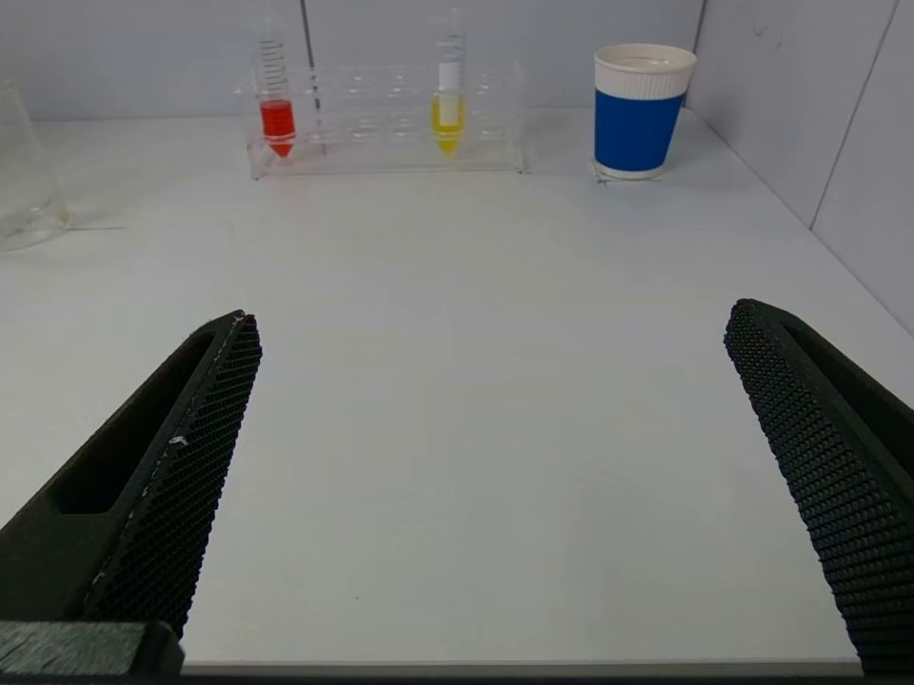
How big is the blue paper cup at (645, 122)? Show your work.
Real span: about 10.9 cm
Edge pixels: (645, 44), (645, 178)
Span in the image = 178 - 44 = 134 px
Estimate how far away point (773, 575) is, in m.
0.233
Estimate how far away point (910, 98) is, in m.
0.340
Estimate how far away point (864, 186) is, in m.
0.383
